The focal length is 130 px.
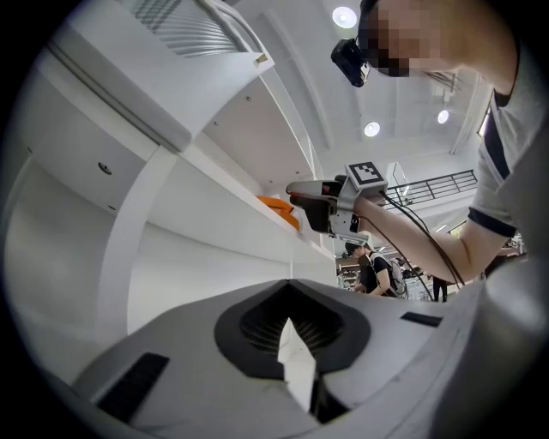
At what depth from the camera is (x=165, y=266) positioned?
20.2 cm

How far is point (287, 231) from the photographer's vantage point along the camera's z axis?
8.15 inches

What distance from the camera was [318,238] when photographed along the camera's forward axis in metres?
0.389

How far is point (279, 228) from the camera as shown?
196 millimetres

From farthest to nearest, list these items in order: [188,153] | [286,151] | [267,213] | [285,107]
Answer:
[285,107], [286,151], [267,213], [188,153]

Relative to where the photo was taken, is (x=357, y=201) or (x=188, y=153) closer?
(x=188, y=153)

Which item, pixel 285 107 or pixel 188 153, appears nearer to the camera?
pixel 188 153

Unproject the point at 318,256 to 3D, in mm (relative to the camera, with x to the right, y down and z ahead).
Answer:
(146, 142, 451)

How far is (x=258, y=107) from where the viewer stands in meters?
0.272

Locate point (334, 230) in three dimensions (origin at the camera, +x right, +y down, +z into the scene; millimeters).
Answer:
(96, 21, 214)

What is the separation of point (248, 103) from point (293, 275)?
743mm

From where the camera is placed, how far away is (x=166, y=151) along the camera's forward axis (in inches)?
2.34

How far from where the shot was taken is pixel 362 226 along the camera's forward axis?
0.206 metres

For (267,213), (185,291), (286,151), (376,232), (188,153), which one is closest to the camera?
(188,153)

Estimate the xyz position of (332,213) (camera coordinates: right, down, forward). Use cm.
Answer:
(10.3, -0.8, 23.9)

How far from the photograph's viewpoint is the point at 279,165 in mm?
462

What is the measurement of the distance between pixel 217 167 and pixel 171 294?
28.1 centimetres

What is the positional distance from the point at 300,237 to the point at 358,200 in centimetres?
12.8

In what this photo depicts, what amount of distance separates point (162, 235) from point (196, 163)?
23.2 cm

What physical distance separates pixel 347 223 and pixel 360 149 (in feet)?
15.201

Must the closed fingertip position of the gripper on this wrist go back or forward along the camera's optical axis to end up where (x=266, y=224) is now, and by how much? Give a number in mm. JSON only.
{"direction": "forward", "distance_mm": 71}

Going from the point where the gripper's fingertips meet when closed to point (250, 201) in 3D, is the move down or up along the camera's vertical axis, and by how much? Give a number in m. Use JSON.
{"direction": "up", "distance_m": 0.071}

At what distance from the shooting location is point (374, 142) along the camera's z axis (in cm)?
319.9

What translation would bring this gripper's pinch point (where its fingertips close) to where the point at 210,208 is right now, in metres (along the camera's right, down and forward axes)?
(-0.087, -0.064, 0.030)

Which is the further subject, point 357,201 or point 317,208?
point 317,208

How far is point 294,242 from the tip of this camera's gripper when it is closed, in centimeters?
16.1

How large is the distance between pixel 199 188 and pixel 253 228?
0.353 feet
